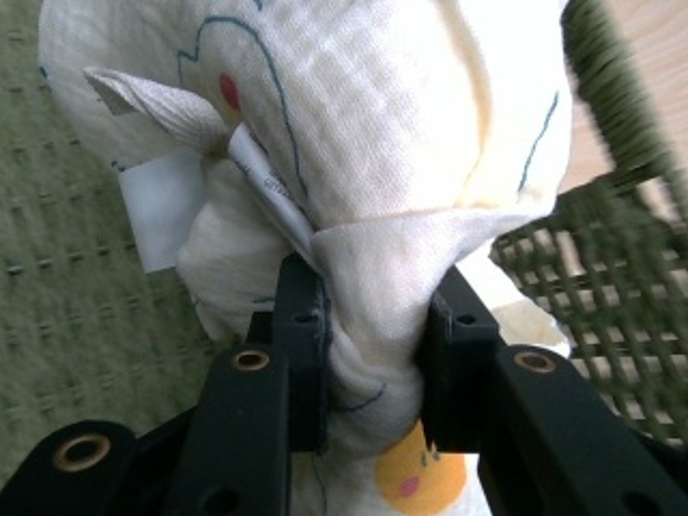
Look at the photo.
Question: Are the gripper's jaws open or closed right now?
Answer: Closed around the fabric

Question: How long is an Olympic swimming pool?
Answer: An Olympic swimming pool is 50 metres long.

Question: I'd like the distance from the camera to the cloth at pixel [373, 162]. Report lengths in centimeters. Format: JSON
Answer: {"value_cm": 7.7}

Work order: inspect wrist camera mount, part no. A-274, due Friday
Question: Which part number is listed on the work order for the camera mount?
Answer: A-274

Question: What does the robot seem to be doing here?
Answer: It seems to be picking up or moving a piece of printed fabric over a green woven surface.

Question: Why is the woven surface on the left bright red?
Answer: It isn't red; it's green.

